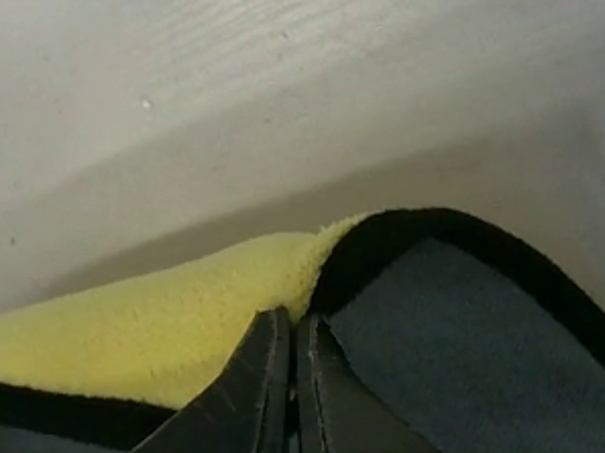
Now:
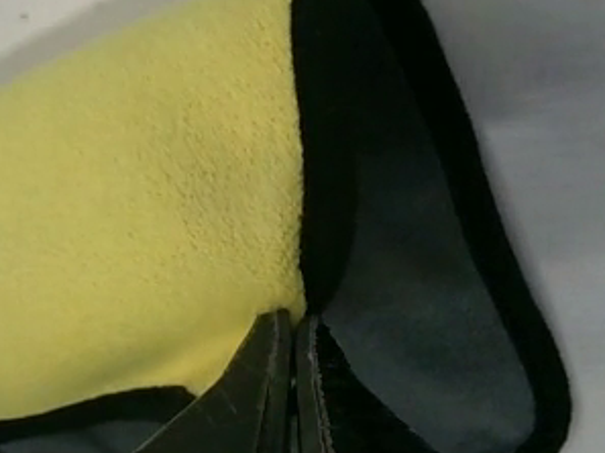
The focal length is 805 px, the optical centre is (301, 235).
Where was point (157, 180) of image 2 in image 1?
out of view
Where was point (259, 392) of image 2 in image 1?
on the gripper
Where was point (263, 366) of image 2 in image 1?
on the gripper
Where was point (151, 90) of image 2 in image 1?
hidden
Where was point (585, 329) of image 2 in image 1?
out of view
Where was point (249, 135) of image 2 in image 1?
out of view
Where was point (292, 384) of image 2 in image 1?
on the gripper
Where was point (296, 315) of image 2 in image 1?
on the gripper
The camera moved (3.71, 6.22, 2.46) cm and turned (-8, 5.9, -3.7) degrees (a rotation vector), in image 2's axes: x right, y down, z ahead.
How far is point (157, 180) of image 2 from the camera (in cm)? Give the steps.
Match in image 1: out of view, so can't triangulate
Estimated depth: about 19.3 cm
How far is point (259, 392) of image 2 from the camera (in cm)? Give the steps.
Match in image 1: it moves with the camera, so can't triangulate
Estimated depth: about 10.1 cm
